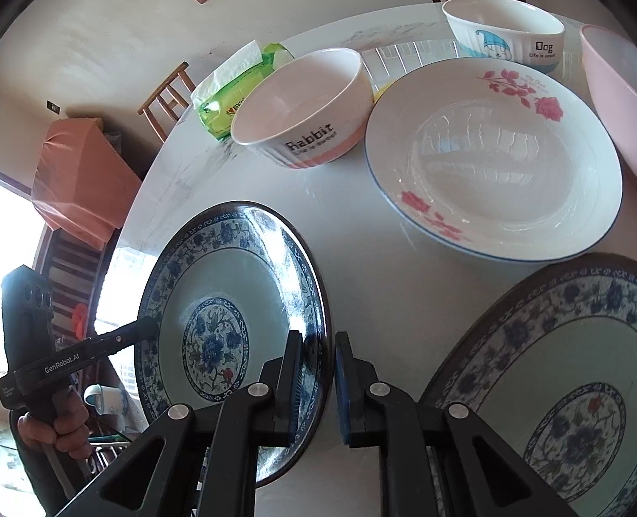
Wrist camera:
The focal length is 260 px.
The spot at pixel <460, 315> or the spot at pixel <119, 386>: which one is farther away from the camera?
the spot at pixel <119, 386>

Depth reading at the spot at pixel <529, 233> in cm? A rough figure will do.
approx. 11 cm

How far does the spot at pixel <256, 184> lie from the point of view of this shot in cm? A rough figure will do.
approx. 24 cm

